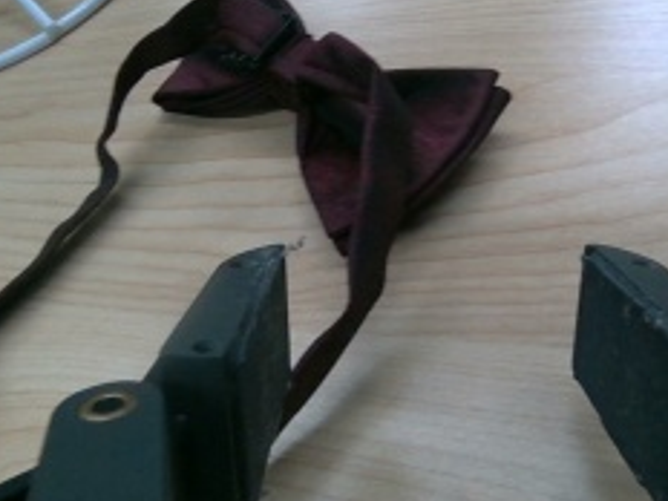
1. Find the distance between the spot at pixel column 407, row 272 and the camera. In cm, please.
14.8
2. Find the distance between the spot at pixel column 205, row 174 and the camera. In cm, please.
19.3
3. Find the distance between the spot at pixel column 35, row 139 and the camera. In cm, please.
23.5
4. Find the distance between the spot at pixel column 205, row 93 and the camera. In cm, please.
20.4
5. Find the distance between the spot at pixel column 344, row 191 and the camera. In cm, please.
15.9
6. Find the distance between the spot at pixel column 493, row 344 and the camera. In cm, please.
12.9
